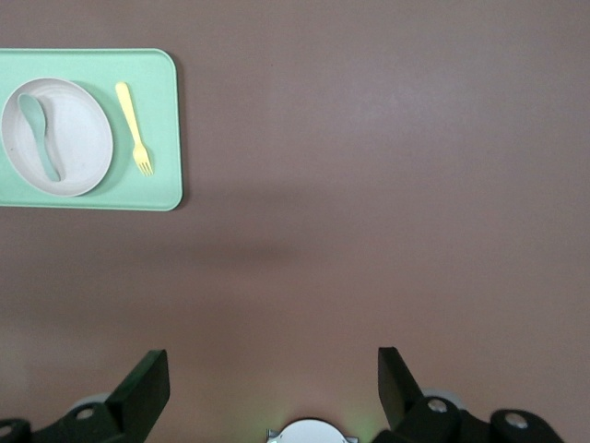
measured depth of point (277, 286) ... 651 millimeters
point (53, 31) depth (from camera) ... 582 millimeters
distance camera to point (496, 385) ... 658 millimeters
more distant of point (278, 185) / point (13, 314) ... point (13, 314)
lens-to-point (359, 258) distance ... 625 millimeters
